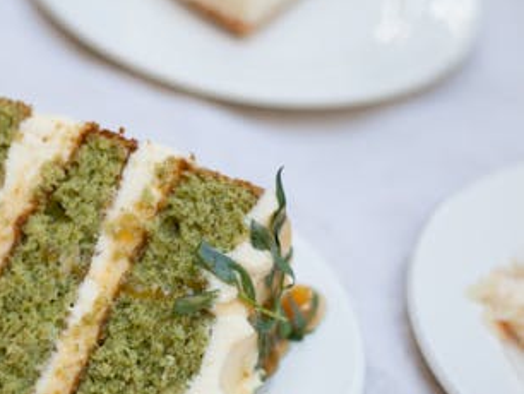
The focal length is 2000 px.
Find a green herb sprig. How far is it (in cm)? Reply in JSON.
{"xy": [276, 285], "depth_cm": 58.1}
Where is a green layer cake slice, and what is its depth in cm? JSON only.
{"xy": [74, 290], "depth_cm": 59.0}
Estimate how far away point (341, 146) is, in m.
0.710
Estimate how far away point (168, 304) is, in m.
0.580
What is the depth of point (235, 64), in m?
0.726
